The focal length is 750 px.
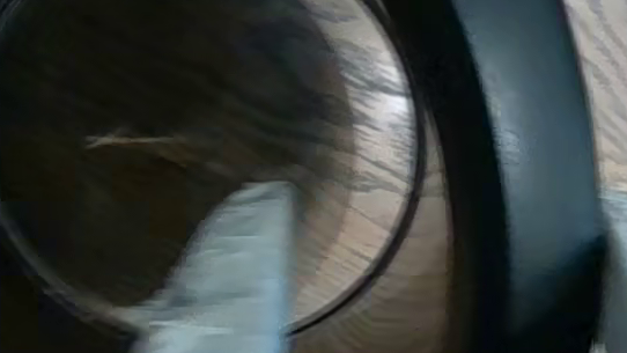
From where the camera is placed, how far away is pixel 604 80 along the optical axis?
515mm

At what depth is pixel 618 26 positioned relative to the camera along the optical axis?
0.516 metres

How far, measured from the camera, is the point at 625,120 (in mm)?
519

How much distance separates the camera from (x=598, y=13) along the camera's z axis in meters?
0.513

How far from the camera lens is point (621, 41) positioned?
1.695 feet
